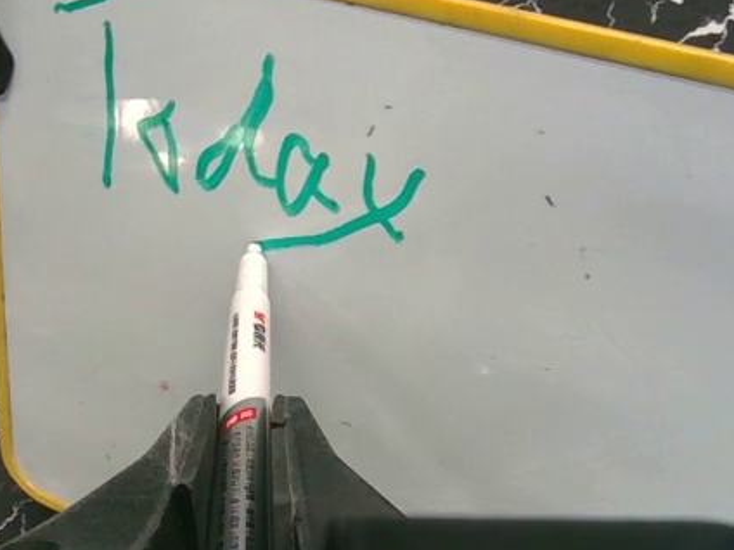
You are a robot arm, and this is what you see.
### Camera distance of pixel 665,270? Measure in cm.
about 17.1 centimeters

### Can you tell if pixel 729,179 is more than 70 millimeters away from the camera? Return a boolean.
true

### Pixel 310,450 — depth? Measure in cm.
about 10.8 centimeters

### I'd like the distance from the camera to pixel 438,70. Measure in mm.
about 170 millimeters

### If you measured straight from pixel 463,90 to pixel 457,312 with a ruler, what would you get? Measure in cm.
about 5.4 centimeters

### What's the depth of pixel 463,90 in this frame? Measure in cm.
about 16.9 centimeters

